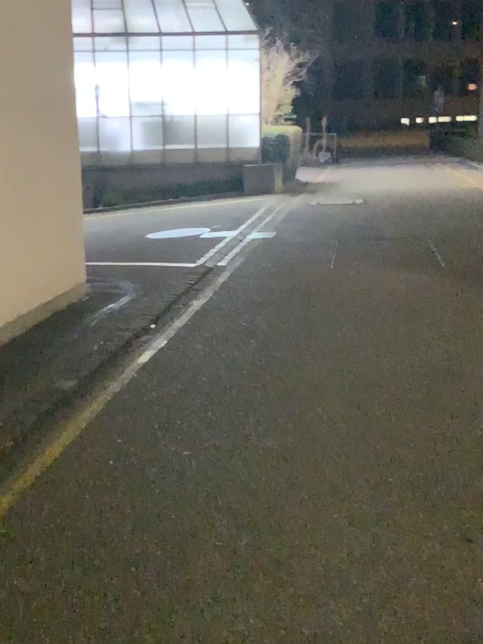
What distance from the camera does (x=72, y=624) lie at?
263 cm

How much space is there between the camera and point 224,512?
11.0 ft

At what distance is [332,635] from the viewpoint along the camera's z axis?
8.32 ft

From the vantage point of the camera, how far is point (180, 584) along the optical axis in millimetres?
2842

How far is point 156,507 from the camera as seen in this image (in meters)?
3.39

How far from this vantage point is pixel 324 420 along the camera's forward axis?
4304 millimetres

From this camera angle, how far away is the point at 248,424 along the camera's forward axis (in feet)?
14.0

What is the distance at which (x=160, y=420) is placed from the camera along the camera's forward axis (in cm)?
435

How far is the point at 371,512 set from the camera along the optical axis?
3302mm
